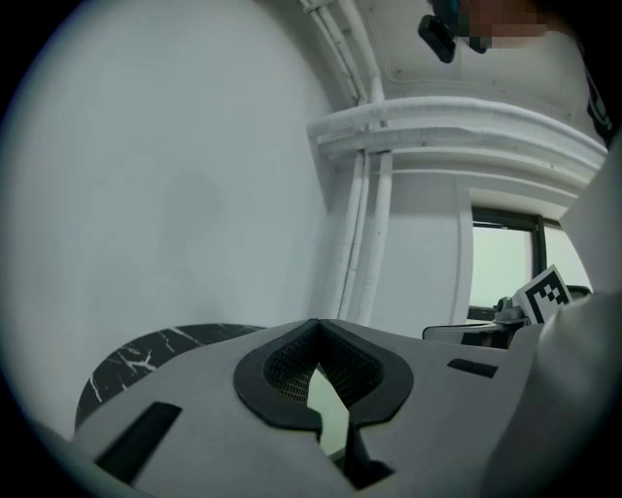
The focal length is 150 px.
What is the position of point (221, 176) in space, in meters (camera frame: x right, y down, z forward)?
(-0.383, -0.302, 0.515)

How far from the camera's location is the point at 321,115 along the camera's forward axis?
1037 mm

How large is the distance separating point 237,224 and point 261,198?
0.622 ft

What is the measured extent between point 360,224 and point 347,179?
62.6cm

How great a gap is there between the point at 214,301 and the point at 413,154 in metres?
1.62

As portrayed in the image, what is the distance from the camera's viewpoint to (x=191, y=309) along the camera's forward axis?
0.46m

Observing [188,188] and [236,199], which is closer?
[188,188]

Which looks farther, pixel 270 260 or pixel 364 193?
pixel 364 193

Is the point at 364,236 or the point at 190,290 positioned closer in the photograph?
the point at 190,290

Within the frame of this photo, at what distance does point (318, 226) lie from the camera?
3.899ft

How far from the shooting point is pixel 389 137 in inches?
31.60

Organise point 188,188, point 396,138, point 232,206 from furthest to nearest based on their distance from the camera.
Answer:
1. point 396,138
2. point 232,206
3. point 188,188

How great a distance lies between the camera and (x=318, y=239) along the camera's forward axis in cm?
120.8

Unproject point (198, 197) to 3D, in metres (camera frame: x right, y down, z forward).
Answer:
(-0.434, -0.194, 0.457)

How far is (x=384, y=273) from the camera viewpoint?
3.247 feet

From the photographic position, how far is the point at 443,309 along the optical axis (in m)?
0.74

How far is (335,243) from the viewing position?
1200 mm

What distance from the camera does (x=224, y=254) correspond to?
1.879 feet

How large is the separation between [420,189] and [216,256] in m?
1.41

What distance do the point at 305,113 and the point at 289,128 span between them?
0.29 m

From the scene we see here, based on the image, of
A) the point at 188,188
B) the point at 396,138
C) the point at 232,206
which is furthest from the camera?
the point at 396,138

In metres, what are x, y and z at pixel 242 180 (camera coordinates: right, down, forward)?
(-0.326, -0.316, 0.601)

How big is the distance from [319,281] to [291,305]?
31.5 cm
